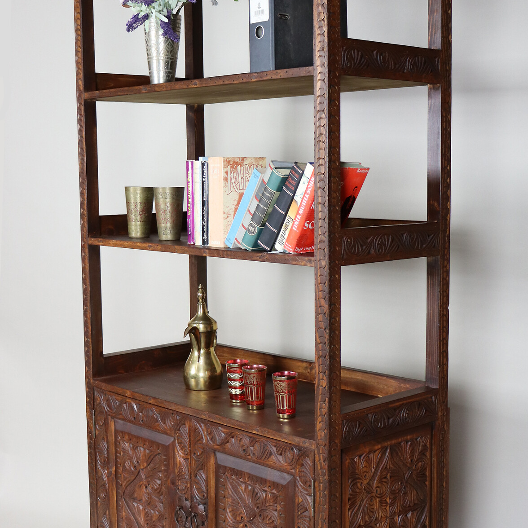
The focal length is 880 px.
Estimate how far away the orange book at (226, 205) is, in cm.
260.0
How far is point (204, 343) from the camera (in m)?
2.871
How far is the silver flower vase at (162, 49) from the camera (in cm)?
274.2
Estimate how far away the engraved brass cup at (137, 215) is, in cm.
294.5
